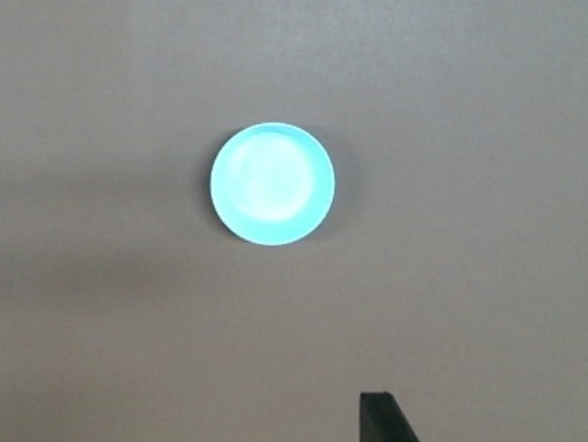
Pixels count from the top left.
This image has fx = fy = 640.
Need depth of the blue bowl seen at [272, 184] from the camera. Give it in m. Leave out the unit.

0.637

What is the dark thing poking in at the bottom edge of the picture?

It looks like the tip of the gripper holding the camera.

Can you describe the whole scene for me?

A round, light blue dish that looks like a bowl sits on a plain grey-brown surface, seen from above. A dark piece, probably part of the gripper, pokes in at the bottom edge. The rest of the surface is empty apart from some soft shadows.

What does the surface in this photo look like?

It is a plain, smooth, grey-brown surface.

